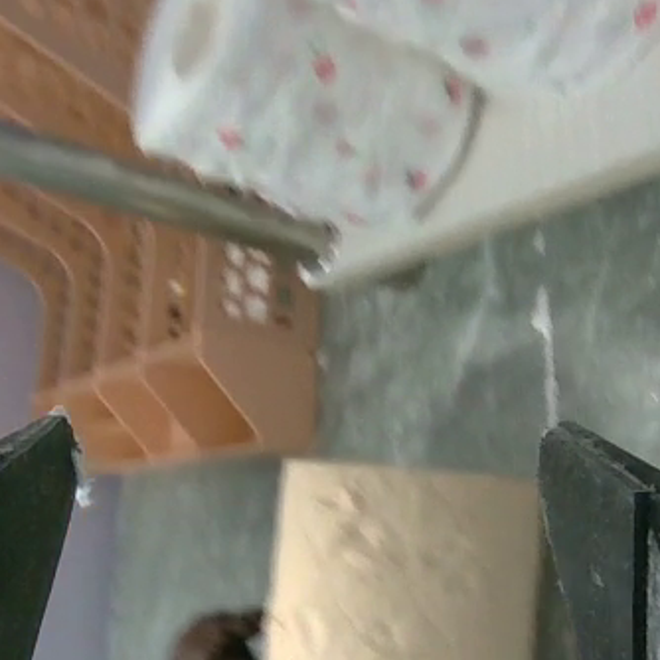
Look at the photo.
how far sideways is the tan-paper-wrapped roll located at (x=406, y=574) from the tool tip
Measure in m. About 0.028 m right.
How far is it, along the gripper's heading, from the fingertips to the tan-paper-wrapped roll located at (x=406, y=574)? Measure in m. Around 0.036 m to go.
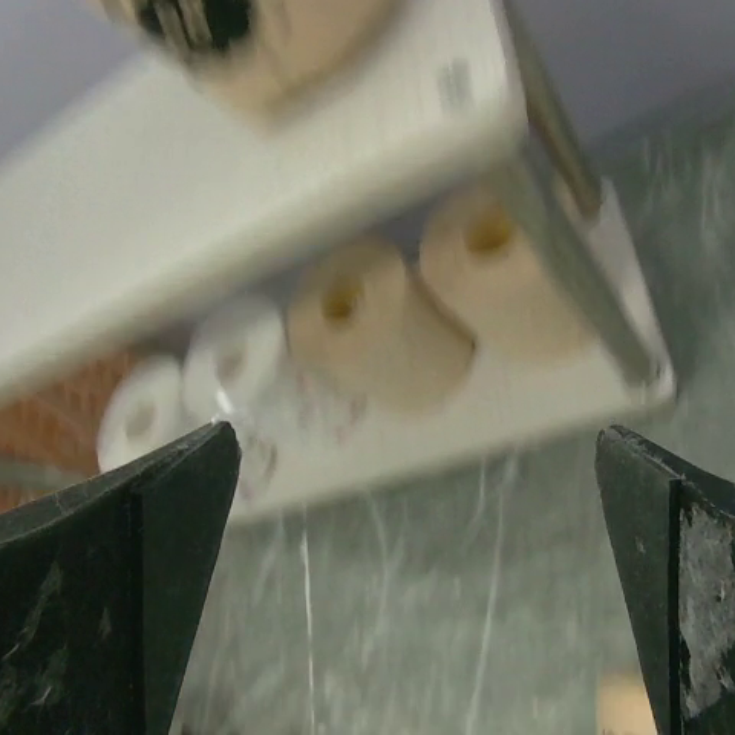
how far sideways is the tan-paper-wrapped roll located at (x=369, y=328) from the tool tip
Measure in m. About 0.048 m left.
How far is it, along the gripper's heading, from the fingertips to the bare tan roll located at (x=253, y=52)? Measure in m. Around 0.150 m to go.
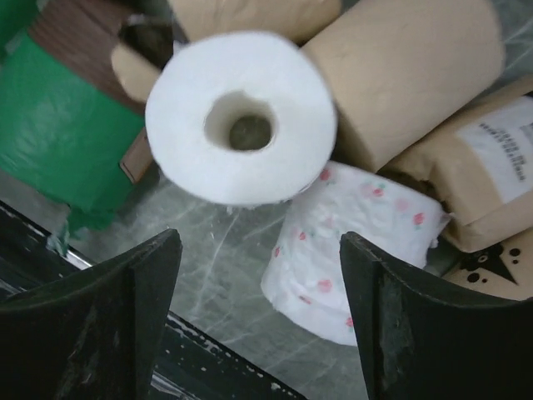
how far sideways is the tan roll located at (x=296, y=20) from the tool tip
Measure in m. About 0.019 m right.
How far is it, along the gripper's heading, from the fingertips to the tan roll located at (x=296, y=20)? Measure in m. Around 0.152 m to go.
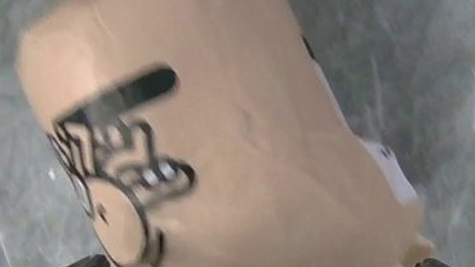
how far sideways is the tan paper-wrapped printed roll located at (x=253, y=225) from the tool tip
Measure in m. About 0.006 m left.
How far is it, along the gripper's heading, from the fingertips to the tan paper-wrapped printed roll? Measure in m. Around 0.011 m to go.
